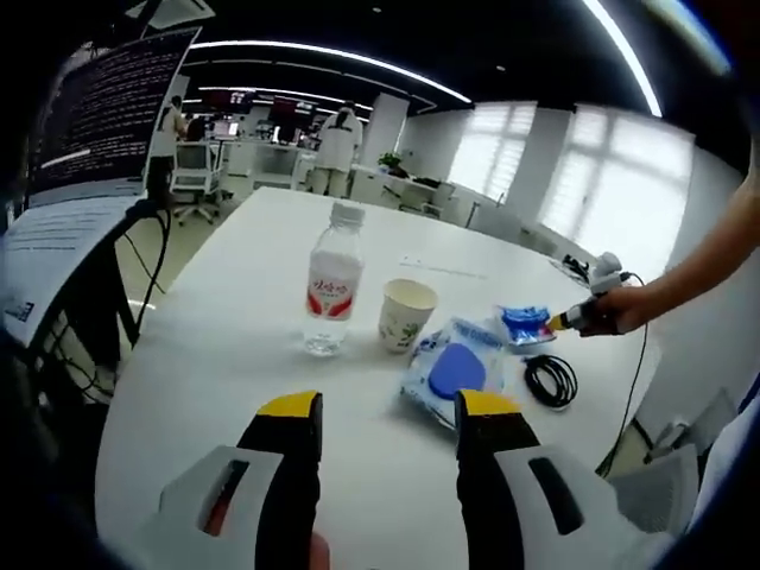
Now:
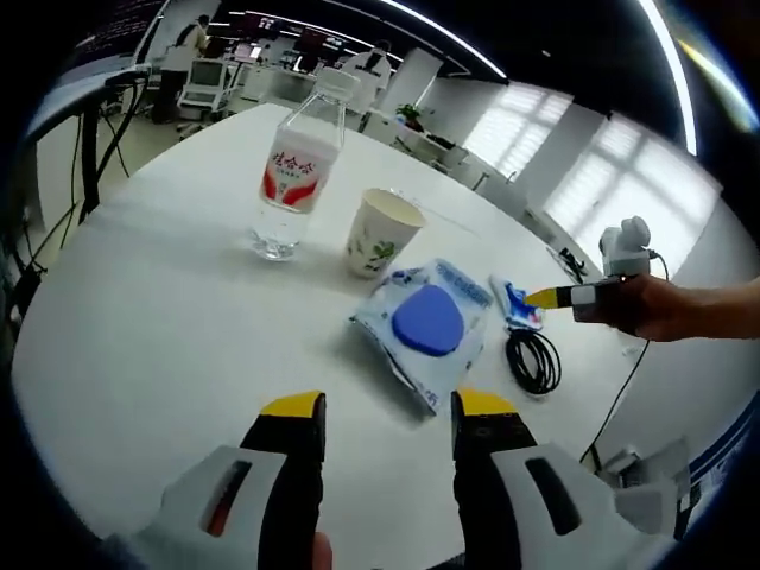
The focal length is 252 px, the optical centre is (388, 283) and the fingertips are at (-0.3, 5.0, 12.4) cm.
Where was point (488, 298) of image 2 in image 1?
[501, 341]
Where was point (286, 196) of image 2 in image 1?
[330, 311]
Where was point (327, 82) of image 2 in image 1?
[341, 217]
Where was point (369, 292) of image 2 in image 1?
[407, 364]
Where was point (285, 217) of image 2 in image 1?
[330, 325]
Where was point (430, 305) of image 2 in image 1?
[455, 361]
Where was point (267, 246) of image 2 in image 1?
[317, 345]
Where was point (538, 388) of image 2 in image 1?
[558, 402]
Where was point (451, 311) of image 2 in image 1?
[472, 361]
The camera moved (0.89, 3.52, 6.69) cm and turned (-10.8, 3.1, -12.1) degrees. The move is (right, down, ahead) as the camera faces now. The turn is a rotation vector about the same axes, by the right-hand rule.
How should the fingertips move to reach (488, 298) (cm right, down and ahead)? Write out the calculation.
Same point in image 1: (501, 341)
Lens distortion: too large to triangulate
Estimated depth ≈ 33.0 cm
Right of the camera ≈ 13.9 cm
Down from the camera ≈ 2.0 cm
From the fingertips = (right, down, depth) − fingertips = (13.9, 2.0, 33.0) − (-0.3, 5.0, 12.4) = (14.2, -3.0, 20.6) cm
Between the fingers? no
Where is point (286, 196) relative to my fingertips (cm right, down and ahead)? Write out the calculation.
Same point in image 1: (330, 311)
Lens distortion: too large to triangulate
Estimated depth ≈ 17.8 cm
Right of the camera ≈ -8.0 cm
Down from the camera ≈ -6.9 cm
From the fingertips = (right, down, depth) − fingertips = (-8.0, -6.9, 17.8) − (-0.3, 5.0, 12.4) = (-7.7, -11.9, 5.4) cm
Between the fingers? no
